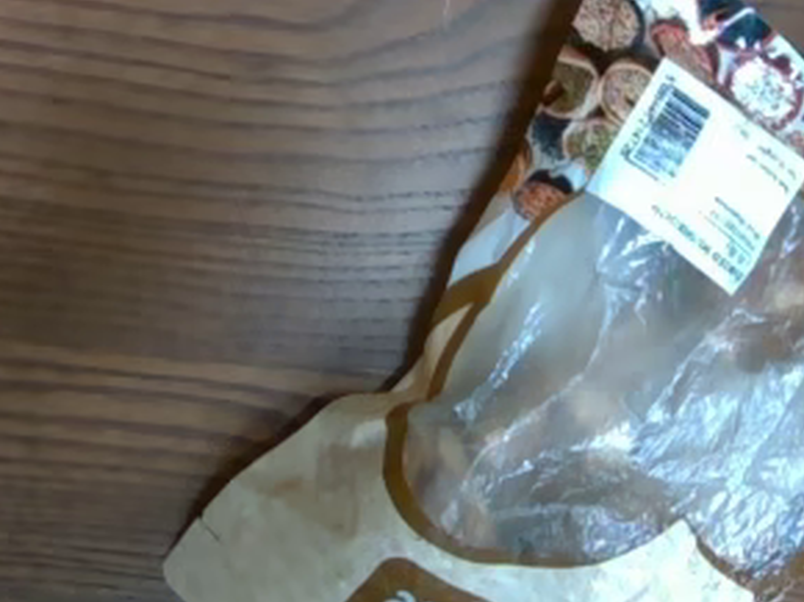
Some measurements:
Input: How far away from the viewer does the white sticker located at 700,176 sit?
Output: 21.6 cm.
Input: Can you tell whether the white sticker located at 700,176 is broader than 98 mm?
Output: No.
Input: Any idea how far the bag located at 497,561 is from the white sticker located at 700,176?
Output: 10.6 cm.
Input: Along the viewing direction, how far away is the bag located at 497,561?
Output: 22.1 cm.
